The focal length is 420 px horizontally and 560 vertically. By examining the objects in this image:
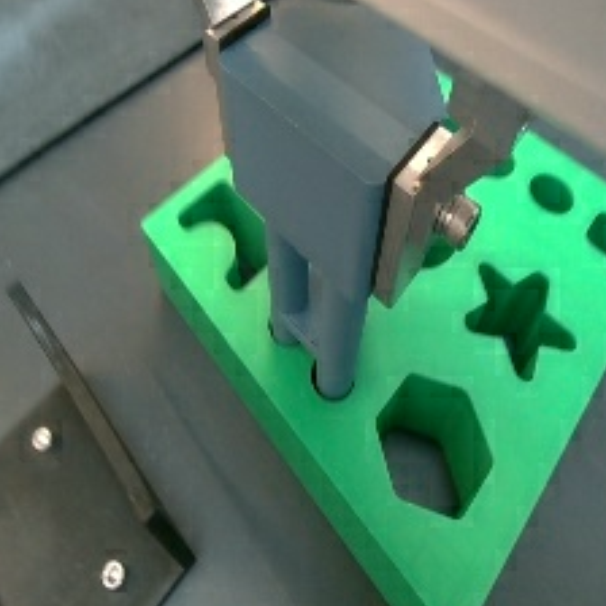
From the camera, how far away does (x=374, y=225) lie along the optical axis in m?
0.116

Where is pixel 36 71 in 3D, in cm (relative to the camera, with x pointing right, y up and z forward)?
(-22.8, 14.8, 34.8)

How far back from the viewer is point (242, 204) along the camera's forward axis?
26.2cm

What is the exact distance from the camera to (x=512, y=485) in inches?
7.35

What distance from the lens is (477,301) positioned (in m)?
0.229

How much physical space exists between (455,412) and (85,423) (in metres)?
0.207

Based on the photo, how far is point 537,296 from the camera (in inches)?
9.63

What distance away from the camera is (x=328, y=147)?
11.2 cm

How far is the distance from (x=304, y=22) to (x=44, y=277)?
252mm

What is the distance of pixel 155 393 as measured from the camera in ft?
0.850

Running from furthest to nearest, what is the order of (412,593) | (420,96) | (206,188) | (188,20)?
(188,20), (206,188), (412,593), (420,96)

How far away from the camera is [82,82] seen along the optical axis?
0.367 metres

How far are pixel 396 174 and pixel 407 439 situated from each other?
0.165m

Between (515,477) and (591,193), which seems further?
(591,193)

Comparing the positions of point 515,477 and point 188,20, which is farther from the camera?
point 188,20

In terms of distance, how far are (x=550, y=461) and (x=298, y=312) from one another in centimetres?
12.4

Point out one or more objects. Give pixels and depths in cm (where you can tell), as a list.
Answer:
- green block [509,501]: 18.3 cm
- prongs [320,323]

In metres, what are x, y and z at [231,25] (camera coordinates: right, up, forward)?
(-0.023, 0.066, 0.132)
